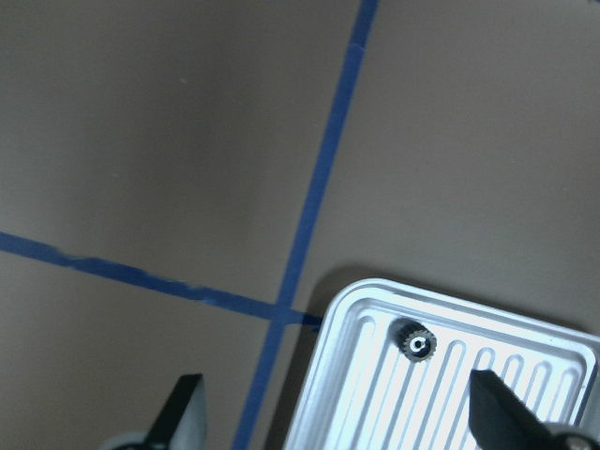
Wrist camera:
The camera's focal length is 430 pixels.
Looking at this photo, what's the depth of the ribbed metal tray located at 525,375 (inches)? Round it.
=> approx. 11 in
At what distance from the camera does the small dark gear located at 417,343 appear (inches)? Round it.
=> approx. 10 in
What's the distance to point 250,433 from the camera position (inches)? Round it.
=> approx. 10 in
